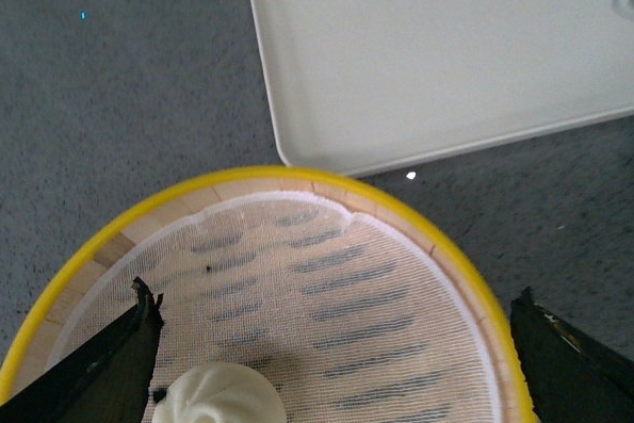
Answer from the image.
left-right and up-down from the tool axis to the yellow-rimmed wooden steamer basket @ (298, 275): left 0.2 inches, down 2.6 inches
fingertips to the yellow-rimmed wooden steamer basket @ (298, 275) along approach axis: 4.0 inches
